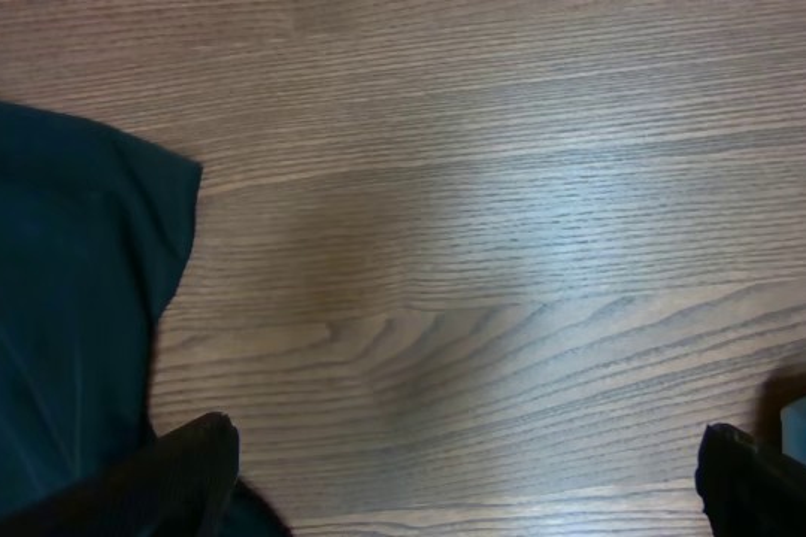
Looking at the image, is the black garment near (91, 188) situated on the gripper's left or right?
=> Left.
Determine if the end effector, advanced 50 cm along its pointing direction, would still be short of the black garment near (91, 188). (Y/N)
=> N.
